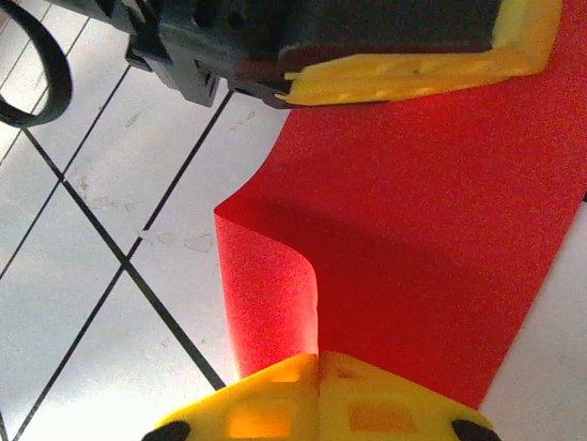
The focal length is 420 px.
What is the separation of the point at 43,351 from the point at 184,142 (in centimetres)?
12.0

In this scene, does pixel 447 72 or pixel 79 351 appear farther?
pixel 79 351

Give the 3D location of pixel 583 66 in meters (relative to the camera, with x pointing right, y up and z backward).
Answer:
(0.071, 0.038, -0.101)

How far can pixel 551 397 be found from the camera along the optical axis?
85 millimetres

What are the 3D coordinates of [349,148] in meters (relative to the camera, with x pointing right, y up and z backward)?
(0.018, 0.023, -0.133)

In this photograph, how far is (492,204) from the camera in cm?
10.3

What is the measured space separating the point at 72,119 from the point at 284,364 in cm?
25.0

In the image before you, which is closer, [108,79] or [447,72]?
[447,72]

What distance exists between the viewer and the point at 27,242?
25.0 centimetres

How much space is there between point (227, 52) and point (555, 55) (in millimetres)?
85

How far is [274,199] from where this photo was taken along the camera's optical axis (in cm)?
14.4

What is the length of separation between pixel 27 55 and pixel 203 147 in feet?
0.950

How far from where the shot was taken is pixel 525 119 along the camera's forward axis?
0.344ft

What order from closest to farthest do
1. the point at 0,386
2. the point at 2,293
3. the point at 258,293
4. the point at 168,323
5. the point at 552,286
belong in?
the point at 552,286 → the point at 258,293 → the point at 168,323 → the point at 0,386 → the point at 2,293

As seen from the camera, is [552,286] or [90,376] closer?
[552,286]

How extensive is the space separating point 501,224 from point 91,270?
0.585 ft

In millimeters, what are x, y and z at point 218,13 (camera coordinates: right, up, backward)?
(-13, 36, -74)

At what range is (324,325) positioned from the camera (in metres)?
0.116

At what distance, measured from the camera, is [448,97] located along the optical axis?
0.119 metres

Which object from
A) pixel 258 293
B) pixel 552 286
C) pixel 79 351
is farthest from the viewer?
pixel 79 351

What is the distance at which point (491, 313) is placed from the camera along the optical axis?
0.314 feet

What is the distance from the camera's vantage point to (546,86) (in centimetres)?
10.4

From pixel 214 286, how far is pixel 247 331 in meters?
0.028
